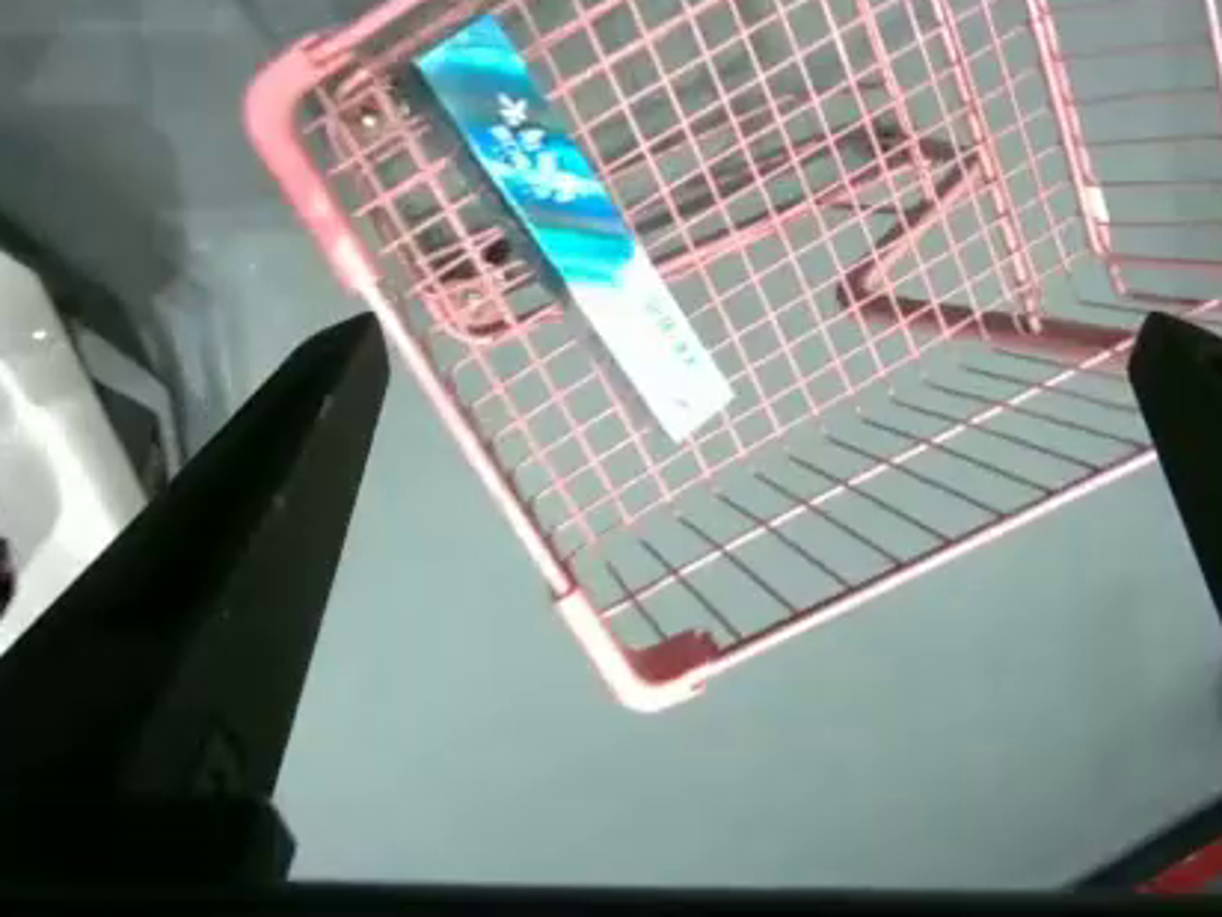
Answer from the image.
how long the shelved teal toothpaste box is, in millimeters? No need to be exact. 213
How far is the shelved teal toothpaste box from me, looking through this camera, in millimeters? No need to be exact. 420
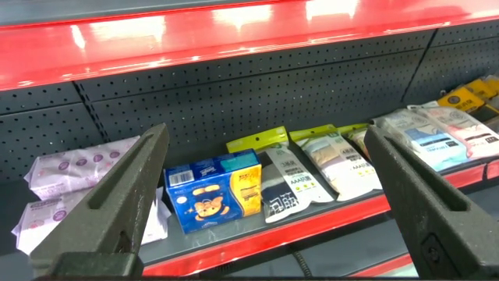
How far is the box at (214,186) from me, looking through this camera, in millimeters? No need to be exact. 432
